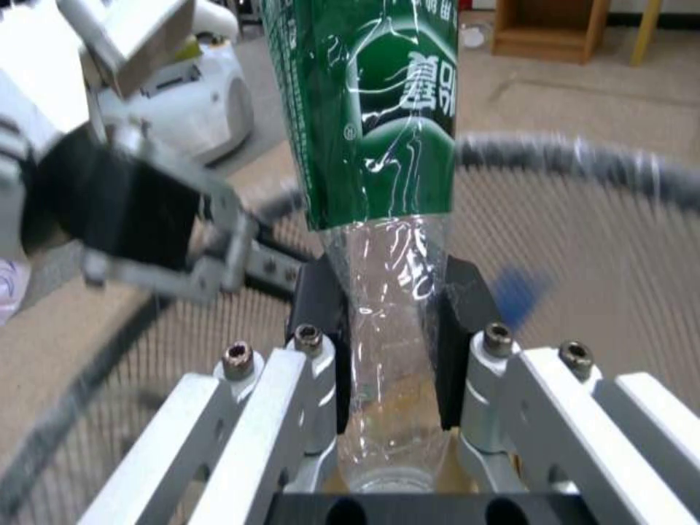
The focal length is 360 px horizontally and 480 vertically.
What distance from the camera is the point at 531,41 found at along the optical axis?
1.588m

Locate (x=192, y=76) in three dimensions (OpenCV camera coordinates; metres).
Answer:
(-0.549, -0.486, 1.223)

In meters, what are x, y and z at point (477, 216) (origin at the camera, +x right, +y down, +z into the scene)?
(0.055, -0.015, 0.154)

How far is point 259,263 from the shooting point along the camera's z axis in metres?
0.169

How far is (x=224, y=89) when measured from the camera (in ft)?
4.060

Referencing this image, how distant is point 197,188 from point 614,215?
15.1 centimetres

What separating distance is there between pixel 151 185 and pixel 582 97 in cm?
153.5

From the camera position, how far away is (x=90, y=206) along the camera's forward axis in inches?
4.91

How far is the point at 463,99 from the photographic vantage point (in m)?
1.398

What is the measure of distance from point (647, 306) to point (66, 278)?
1.232m

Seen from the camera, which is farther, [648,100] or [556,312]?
[648,100]

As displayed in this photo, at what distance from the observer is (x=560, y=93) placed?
132.6 centimetres

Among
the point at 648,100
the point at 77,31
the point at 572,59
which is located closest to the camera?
the point at 77,31

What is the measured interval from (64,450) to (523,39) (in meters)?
1.911

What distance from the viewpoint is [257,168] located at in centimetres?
122.4

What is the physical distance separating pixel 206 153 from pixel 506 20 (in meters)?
1.443

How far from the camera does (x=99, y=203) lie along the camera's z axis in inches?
4.86

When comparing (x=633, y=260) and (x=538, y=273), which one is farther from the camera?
(x=538, y=273)

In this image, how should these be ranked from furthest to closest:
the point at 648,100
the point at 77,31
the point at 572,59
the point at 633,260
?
the point at 572,59 → the point at 648,100 → the point at 77,31 → the point at 633,260

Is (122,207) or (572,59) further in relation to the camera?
(572,59)

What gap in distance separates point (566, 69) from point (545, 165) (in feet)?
5.523

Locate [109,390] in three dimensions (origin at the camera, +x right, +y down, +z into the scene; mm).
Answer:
(-101, 39, 146)

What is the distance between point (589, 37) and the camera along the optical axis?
1.450 meters
